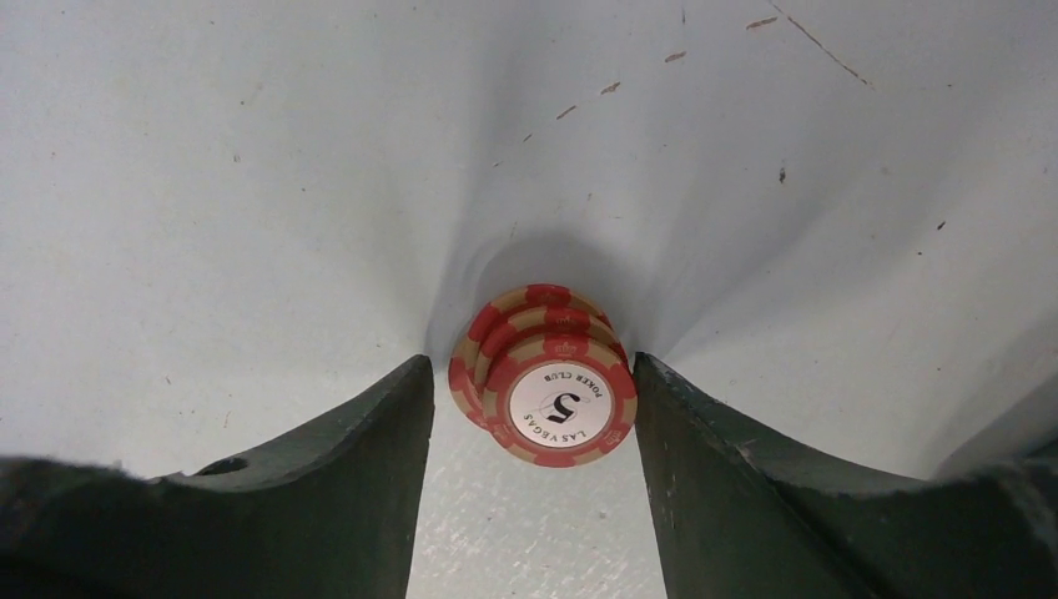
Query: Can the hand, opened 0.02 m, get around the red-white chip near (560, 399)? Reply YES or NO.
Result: NO.
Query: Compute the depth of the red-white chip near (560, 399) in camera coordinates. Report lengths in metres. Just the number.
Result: 0.128
